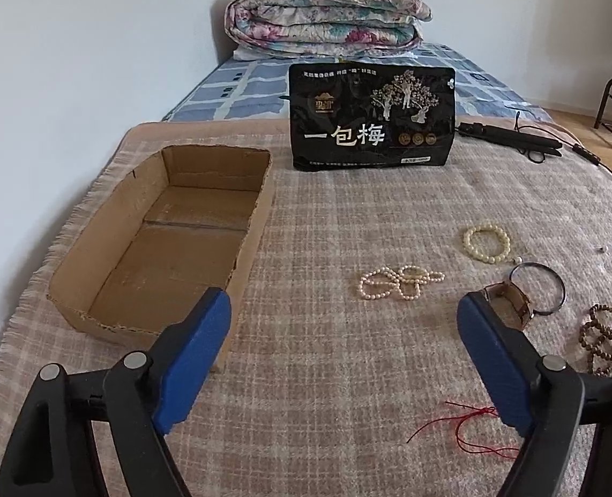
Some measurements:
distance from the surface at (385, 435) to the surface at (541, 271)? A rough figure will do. ~24 cm
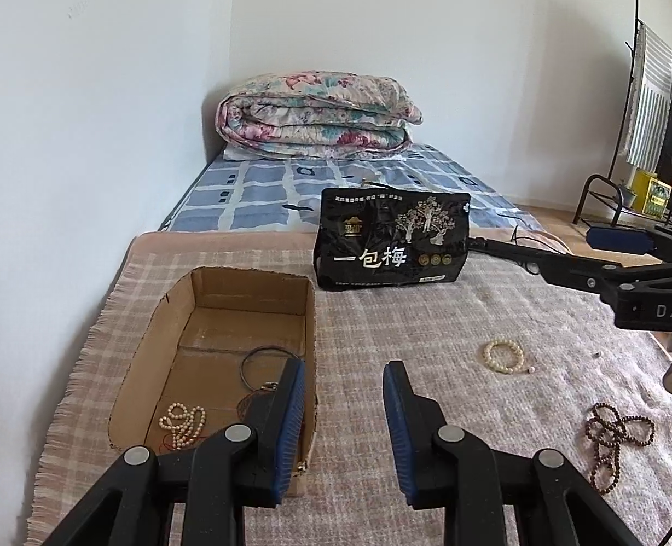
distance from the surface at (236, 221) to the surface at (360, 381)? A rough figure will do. ~48 cm
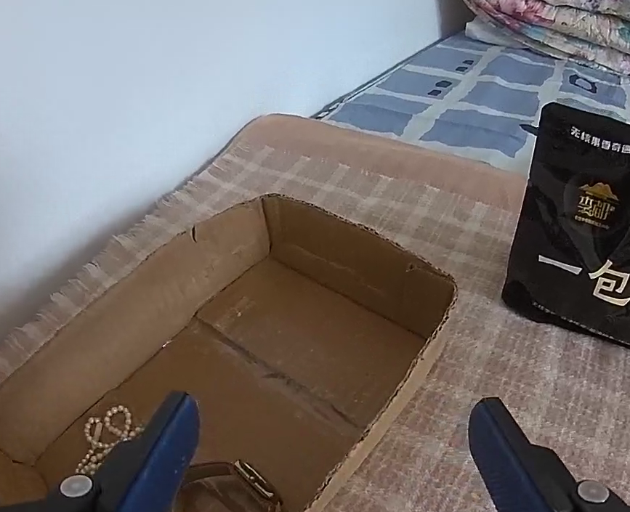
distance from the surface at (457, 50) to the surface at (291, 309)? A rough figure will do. ~79 cm
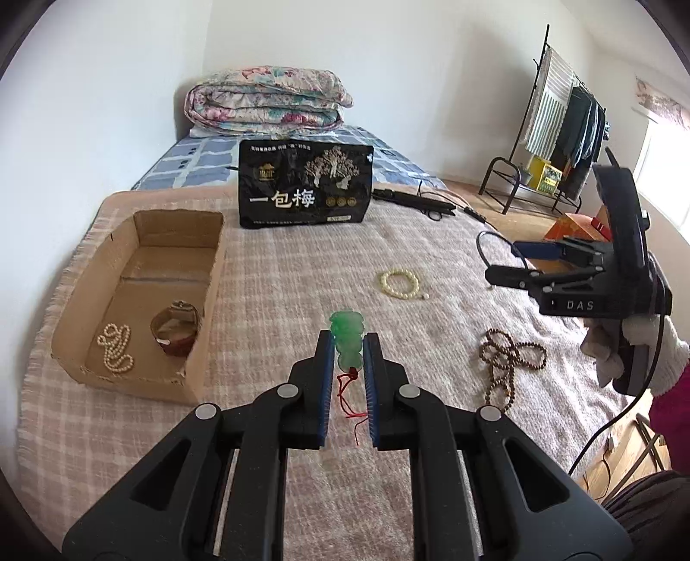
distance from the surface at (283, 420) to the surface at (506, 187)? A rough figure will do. ~271 cm
